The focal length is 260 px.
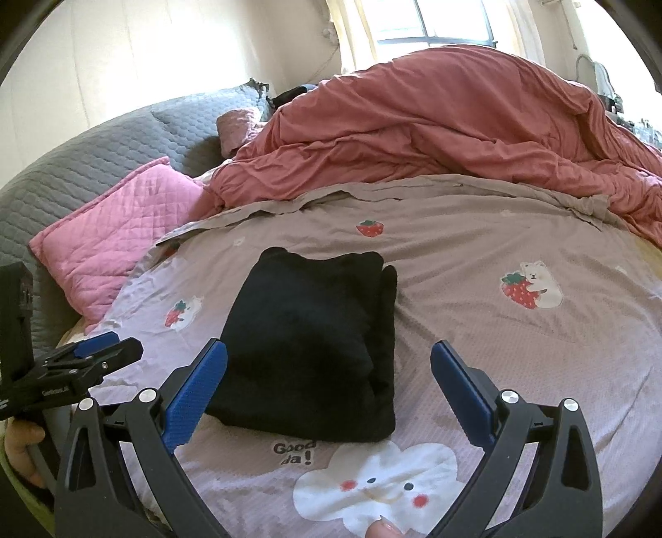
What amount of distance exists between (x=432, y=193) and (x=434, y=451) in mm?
484

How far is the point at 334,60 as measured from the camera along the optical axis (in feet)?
6.450

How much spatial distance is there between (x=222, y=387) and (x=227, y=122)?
4.113ft

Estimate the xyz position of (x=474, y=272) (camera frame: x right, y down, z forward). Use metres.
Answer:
(0.206, 0.000, 0.319)

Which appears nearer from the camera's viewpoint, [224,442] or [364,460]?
[364,460]

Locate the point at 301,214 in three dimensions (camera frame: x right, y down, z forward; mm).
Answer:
(-69, -141, 608)

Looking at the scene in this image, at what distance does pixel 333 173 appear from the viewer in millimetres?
626

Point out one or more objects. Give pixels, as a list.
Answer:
- yellow-green sleeve [32, 504]

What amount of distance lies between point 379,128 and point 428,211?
0.264m

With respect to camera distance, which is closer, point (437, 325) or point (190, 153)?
point (437, 325)

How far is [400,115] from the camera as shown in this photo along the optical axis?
1.676 ft

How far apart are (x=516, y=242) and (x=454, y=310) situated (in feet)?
0.619

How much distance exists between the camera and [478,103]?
43.2 centimetres

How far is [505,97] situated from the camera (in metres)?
0.396

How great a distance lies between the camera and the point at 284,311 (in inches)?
10.40

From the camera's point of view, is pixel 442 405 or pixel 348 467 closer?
pixel 348 467

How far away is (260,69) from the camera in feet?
5.896

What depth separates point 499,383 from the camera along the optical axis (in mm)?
190
